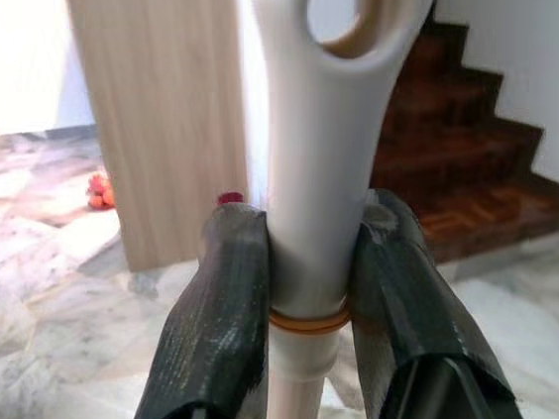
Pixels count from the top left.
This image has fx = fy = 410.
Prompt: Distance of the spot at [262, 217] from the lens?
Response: 86 mm

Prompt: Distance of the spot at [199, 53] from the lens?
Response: 1164 mm

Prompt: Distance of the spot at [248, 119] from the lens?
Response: 1239 mm

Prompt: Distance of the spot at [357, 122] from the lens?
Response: 68 mm

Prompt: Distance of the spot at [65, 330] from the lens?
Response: 1173 mm

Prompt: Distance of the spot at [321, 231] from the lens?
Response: 77 mm

